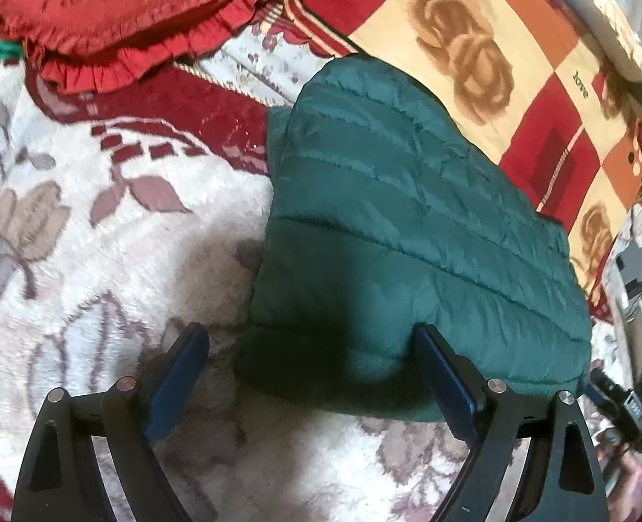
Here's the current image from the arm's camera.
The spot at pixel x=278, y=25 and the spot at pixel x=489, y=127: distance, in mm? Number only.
313
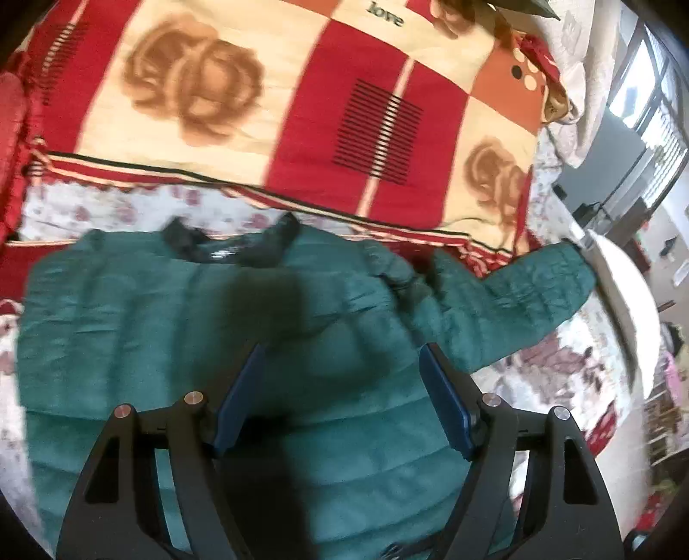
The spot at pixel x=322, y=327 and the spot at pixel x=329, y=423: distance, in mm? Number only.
80
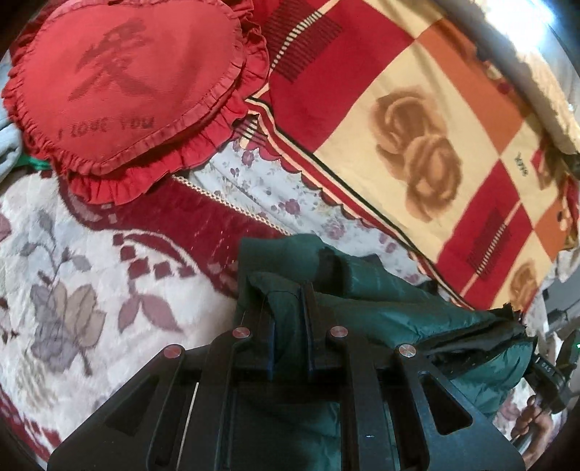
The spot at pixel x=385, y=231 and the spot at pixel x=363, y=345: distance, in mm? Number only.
288
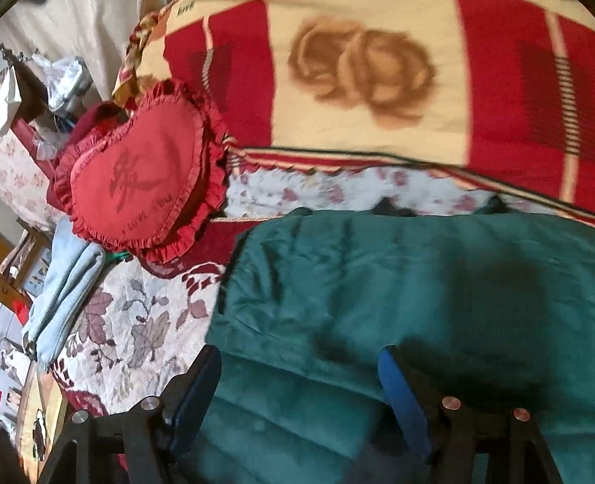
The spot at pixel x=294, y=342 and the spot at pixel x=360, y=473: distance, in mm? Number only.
116
